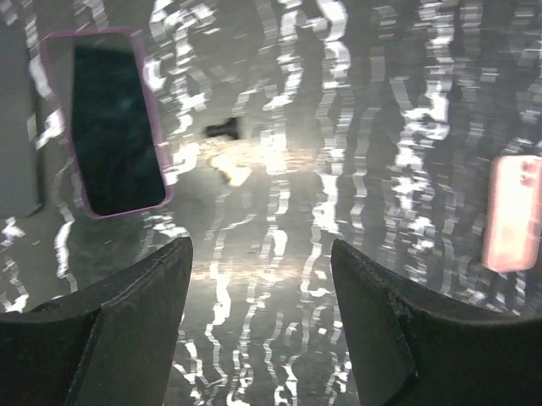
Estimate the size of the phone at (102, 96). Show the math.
Real size ~ 15.2 cm
Endpoints: (88, 30), (127, 213)
Size in pixels = sqrt((127 - 88)**2 + (213 - 30)**2) = 187 px
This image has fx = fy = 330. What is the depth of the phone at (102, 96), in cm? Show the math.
Depth = focal length * real size / size in pixels = 330 * 15.2 / 187 = 26.8 cm
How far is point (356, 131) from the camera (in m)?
0.351
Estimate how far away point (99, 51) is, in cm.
26.8
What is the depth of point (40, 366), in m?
0.053
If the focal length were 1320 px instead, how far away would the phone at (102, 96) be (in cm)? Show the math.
Depth = focal length * real size / size in pixels = 1320 * 15.2 / 187 = 107.3 cm
